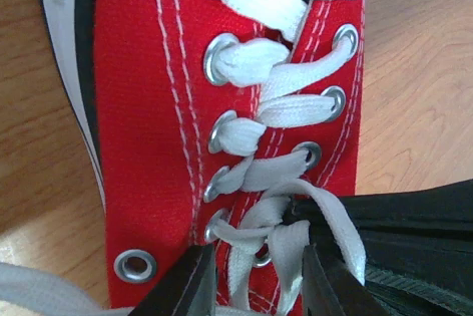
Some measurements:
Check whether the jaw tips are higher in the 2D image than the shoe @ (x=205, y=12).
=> no
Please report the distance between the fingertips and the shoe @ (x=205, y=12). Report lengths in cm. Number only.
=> 6.2
